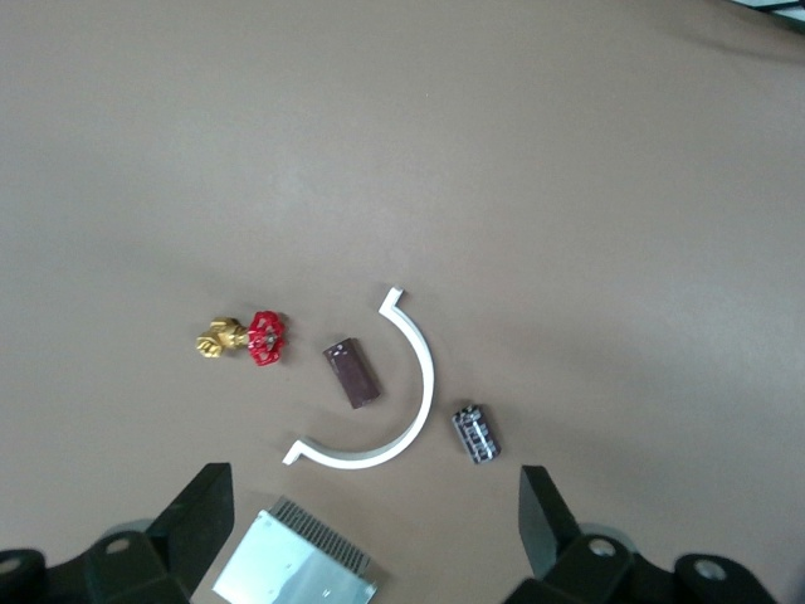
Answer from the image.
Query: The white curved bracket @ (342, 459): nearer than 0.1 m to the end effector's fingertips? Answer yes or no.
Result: No.
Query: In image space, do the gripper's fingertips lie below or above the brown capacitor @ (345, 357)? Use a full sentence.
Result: The gripper's fingertips appear below the brown capacitor @ (345, 357) in the image.
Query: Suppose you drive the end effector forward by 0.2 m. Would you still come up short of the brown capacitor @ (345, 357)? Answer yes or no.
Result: Yes.
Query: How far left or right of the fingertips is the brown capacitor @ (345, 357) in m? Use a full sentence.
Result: The sideways correction needed to align the end effector with the brown capacitor @ (345, 357) is 0.046 m left.
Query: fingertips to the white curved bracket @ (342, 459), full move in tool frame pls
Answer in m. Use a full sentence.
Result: The TCP reaches the white curved bracket @ (342, 459) after a tool-frame translation of 0.050 m left, 0.107 m down and 0.287 m forward.
